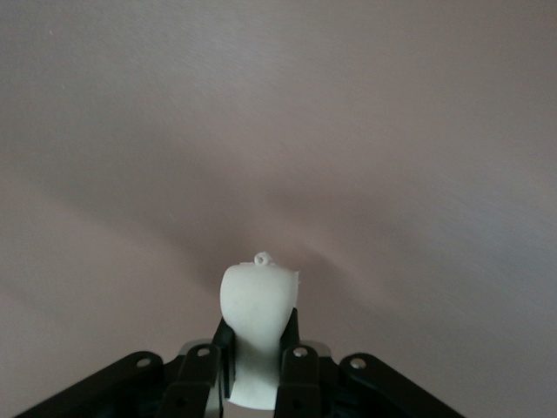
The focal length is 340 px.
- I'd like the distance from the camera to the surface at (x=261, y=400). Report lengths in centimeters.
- Approximately 13.4 centimeters
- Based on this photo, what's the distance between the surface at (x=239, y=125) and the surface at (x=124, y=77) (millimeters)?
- Approximately 74 millimeters
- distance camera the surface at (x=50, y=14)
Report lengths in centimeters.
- Approximately 19.3 centimeters
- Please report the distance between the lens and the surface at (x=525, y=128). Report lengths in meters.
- Approximately 0.176 meters
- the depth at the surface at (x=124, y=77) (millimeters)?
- Approximately 196 millimeters
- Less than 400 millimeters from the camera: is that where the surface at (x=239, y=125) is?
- Yes
